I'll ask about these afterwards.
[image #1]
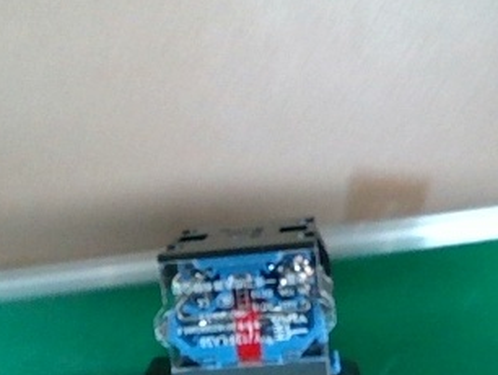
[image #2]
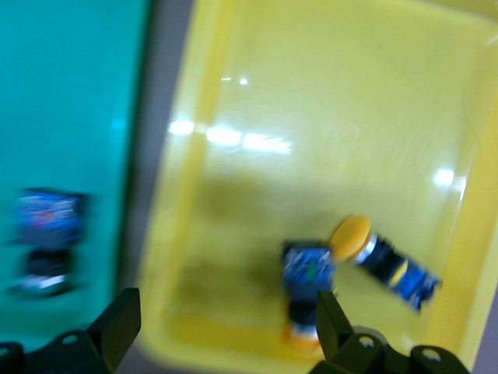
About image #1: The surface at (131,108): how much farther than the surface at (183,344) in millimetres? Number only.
100
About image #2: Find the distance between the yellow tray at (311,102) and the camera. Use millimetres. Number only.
237
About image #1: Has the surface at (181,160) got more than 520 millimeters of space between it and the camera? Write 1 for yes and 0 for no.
0
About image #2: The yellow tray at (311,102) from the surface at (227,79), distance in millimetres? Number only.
68
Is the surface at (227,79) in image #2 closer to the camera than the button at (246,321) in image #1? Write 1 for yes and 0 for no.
0
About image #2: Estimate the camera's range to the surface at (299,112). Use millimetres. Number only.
238
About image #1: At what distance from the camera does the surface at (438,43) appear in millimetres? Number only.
223
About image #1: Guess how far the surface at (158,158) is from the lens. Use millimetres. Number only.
240
